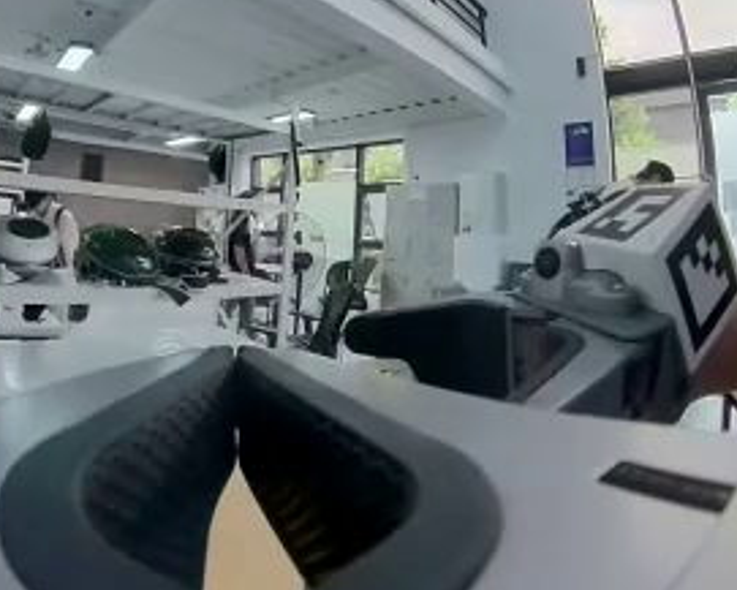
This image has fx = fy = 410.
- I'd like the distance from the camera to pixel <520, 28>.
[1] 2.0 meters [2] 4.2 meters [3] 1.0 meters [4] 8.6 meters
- [2]
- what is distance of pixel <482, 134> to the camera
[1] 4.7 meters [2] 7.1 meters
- [1]
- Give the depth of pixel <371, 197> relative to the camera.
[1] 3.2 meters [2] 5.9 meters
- [2]
